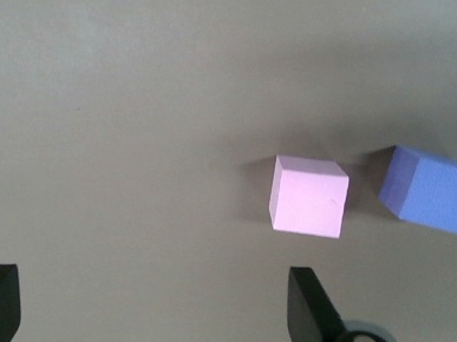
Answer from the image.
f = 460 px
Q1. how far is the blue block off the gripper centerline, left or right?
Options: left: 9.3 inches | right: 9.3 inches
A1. right: 9.3 inches

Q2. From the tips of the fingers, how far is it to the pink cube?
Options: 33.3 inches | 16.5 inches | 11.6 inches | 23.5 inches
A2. 11.6 inches

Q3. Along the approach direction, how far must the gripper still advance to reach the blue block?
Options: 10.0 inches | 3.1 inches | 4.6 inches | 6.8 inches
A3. 10.0 inches

